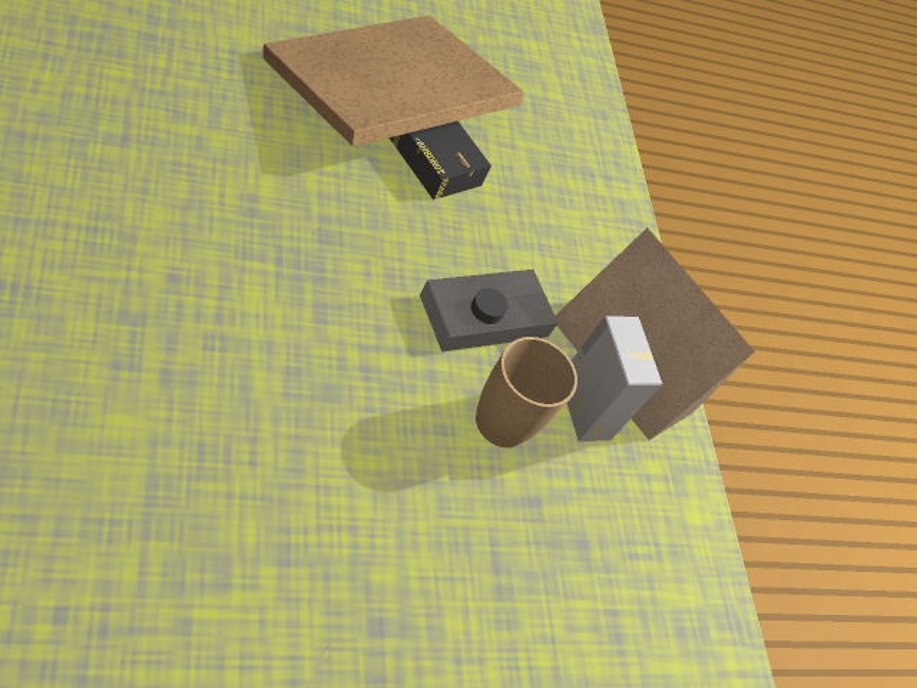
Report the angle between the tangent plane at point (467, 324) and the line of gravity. 90°.
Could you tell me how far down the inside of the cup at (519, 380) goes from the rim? 0.058 m.
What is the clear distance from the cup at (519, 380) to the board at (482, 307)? 0.034 m.
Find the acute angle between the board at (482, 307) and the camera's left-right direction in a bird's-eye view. 21°.
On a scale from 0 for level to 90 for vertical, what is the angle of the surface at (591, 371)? 90°.
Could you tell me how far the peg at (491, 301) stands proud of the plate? 0.009 m.
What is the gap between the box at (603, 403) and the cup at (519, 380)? 0.025 m.
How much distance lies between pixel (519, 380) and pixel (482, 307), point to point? 0.052 m.
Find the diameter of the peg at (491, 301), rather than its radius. 0.022 m.
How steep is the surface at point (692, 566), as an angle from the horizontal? 0°.
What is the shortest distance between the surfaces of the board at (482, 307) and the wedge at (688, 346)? 0.008 m.
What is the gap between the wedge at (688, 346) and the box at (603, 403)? 0.005 m.
